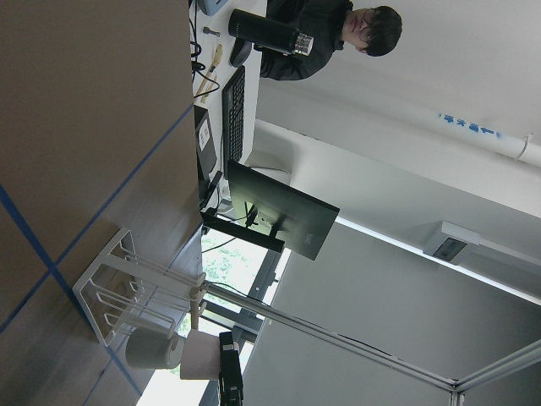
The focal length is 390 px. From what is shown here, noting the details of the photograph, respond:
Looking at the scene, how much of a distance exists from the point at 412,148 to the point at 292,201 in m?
1.596

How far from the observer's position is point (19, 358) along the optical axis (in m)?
0.525

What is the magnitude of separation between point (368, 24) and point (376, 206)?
50.82 inches

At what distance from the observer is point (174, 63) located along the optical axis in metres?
0.642

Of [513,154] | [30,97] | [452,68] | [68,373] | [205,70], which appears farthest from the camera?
[452,68]

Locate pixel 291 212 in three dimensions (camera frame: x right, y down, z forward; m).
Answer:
(0.057, 0.021, 1.103)

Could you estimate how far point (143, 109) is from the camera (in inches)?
23.71

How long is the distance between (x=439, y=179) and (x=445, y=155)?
194mm

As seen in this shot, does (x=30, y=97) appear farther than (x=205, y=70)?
No

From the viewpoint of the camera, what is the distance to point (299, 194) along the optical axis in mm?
995

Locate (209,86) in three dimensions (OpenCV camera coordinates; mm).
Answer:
(-168, -324, 1073)

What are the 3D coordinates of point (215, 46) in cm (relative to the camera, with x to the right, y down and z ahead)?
(-14.3, -41.3, 102.0)

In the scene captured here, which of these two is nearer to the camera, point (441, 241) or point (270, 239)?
point (270, 239)

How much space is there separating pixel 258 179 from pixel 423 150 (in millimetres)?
1677

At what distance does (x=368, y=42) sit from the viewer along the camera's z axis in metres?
1.644

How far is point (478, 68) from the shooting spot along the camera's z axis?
94.93 inches

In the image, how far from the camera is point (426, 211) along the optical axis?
8.103 feet

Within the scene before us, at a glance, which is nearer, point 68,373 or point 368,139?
point 68,373

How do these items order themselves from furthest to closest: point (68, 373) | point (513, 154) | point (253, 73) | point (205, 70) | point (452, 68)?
1. point (452, 68)
2. point (513, 154)
3. point (253, 73)
4. point (205, 70)
5. point (68, 373)

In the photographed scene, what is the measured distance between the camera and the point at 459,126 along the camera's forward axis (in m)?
2.341

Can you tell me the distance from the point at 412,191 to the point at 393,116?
1.604ft

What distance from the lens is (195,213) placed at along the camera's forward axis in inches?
40.34

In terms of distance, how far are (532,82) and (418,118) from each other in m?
0.711
